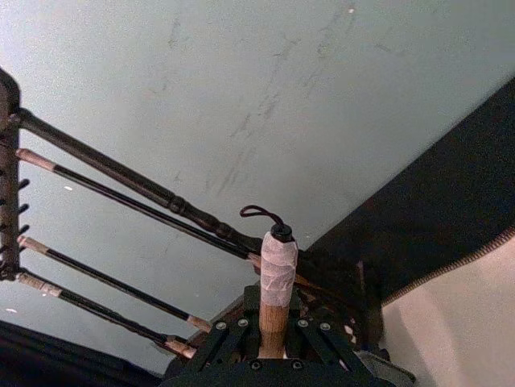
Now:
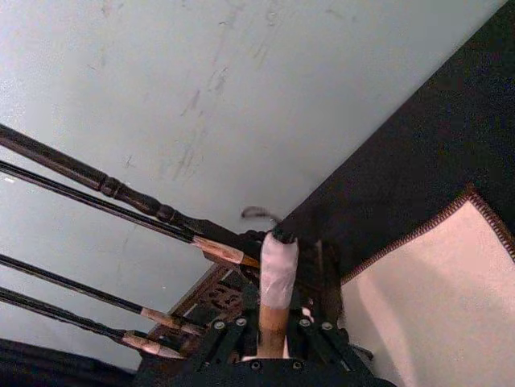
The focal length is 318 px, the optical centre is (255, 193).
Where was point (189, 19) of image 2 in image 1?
[246, 51]
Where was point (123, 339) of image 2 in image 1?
[166, 343]
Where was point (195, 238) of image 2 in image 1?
[250, 255]
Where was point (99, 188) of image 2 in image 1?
[167, 205]
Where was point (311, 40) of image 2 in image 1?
[359, 72]
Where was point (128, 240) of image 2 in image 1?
[169, 249]
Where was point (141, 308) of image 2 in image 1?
[187, 315]
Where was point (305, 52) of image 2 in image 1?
[353, 83]
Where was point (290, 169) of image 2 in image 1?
[331, 190]
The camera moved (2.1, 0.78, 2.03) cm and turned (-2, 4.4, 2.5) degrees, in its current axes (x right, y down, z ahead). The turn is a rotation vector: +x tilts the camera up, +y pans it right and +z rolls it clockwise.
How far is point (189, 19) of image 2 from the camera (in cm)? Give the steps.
Match in image 1: (246, 51)
Lens distortion: small
Corrected for the turn = (246, 51) rotated by (2, -4.4, -2.5) degrees = (215, 38)
Disparity in x = 215 − 189 = 26 px
Pixels from centre = 215 − 255 = -40 px
Depth = (focal length × move right − pixels from centre × move ahead) / disparity = (318 × 2.1 − (-40) × 2.03) / 26 = (667.8 − (-81.2)) / 26 = 749 / 26 = 28.8 cm
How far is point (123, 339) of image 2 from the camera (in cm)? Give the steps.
Match in image 1: (166, 343)
Lens distortion: small
Corrected for the turn = (166, 343) rotated by (2, -4.4, -2.5) degrees = (147, 337)
Disparity in x = 147 − 123 = 24 px
Pixels from centre = 147 − 255 = -108 px
Depth = (focal length × move right − pixels from centre × move ahead) / disparity = (318 × 2.1 − (-108) × 2.03) / 24 = (667.8 − (-219.24)) / 24 = 887.04 / 24 = 37.0 cm
